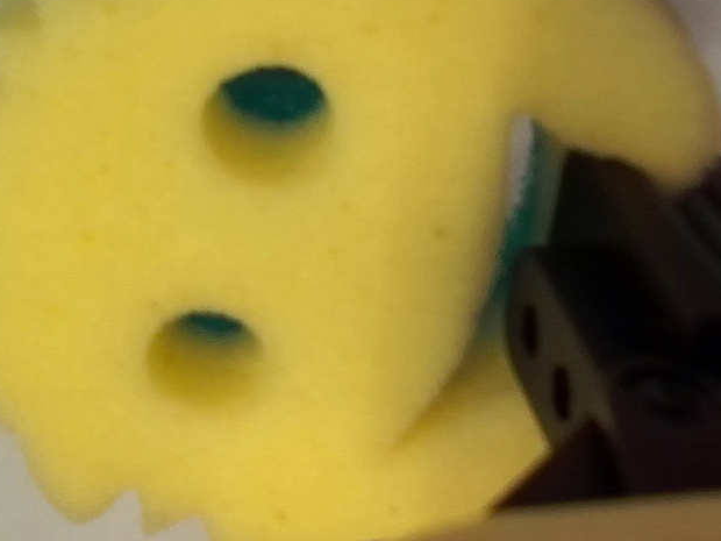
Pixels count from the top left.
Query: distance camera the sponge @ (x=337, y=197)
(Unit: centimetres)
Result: 14.5
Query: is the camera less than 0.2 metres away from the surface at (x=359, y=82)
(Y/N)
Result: Y
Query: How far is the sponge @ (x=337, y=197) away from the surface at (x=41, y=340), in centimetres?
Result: 4.1
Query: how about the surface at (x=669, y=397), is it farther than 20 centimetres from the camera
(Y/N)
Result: N
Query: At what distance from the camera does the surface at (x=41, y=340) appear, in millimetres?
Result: 151
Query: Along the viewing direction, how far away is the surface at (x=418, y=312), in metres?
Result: 0.154
